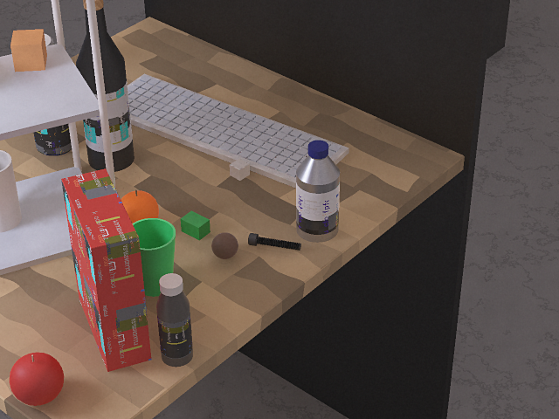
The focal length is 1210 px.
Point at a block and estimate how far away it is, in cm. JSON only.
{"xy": [195, 225], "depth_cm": 181.9}
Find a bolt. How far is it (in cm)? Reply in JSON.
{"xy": [272, 242], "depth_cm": 180.5}
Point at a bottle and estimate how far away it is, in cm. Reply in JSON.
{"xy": [113, 98], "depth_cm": 189.0}
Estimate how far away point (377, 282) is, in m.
2.309
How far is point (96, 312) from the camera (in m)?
1.576
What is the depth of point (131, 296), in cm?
154.9
